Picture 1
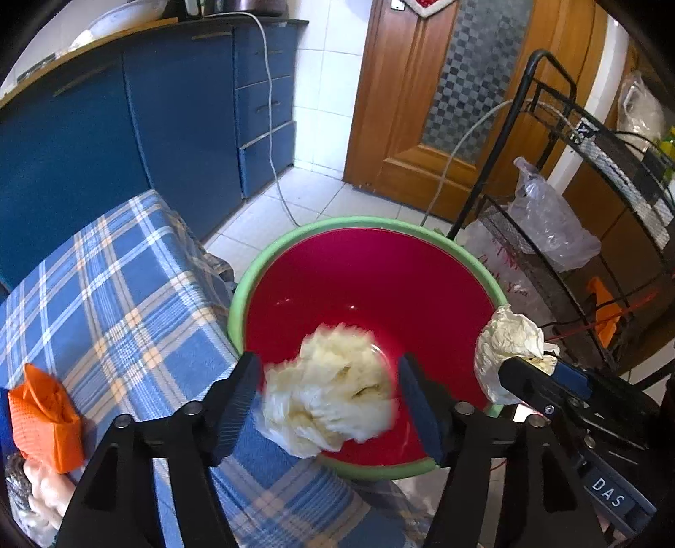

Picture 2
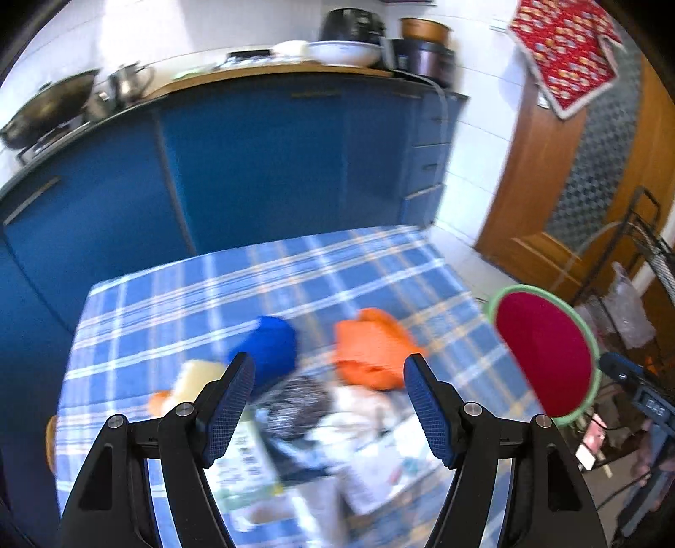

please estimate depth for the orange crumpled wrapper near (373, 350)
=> Approximately 207 millimeters.
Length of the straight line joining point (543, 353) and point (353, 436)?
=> Roughly 465 millimeters in a straight line.
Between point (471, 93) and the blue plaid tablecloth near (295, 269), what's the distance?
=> Roughly 1237 millimeters in a straight line.
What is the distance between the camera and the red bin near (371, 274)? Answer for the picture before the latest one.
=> It's roughly 319 millimeters from the lens.
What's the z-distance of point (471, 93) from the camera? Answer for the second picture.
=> Depth: 830 millimeters.
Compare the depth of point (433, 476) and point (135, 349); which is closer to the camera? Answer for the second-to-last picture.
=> The nearer one is point (135, 349).
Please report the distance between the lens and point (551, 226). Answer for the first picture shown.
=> Depth: 273 millimeters.
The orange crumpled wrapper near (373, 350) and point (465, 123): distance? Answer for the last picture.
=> Roughly 1288 millimeters in a straight line.
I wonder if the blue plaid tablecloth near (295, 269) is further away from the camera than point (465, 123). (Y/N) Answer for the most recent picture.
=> N.
